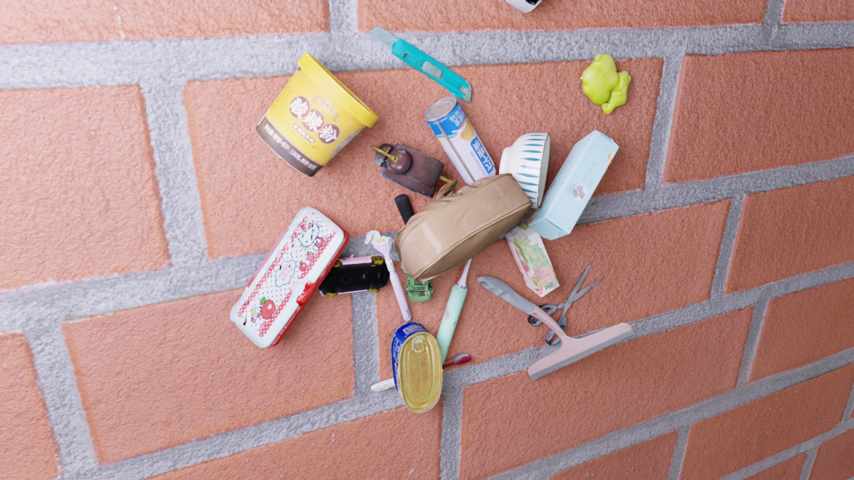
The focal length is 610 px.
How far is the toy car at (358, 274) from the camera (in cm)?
90.8
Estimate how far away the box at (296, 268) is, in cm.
84.8
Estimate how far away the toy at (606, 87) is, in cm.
98.8
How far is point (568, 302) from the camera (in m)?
1.14
